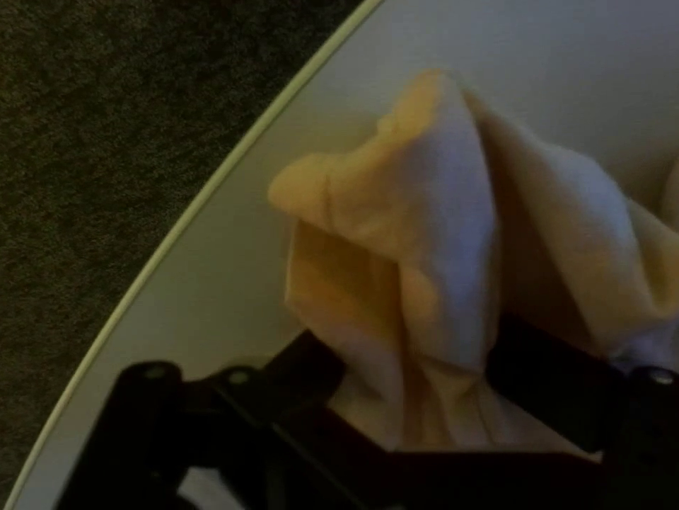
Find the distance between point (x=316, y=213) and the camera. Measure in meters. -> 0.133 meters, roughly.
what is distance of point (x=303, y=193) to the camera
Measure in meters. -> Estimated at 0.134 meters.
depth check: point (x=60, y=216) vs point (x=525, y=301), which is farther -> Point (x=60, y=216) is more distant.
Is point (x=169, y=353) more in the foreground than point (x=155, y=195)? -> yes
For this image, determine the depth of point (x=484, y=431). Measure in meters. -> Approximately 0.155 meters.
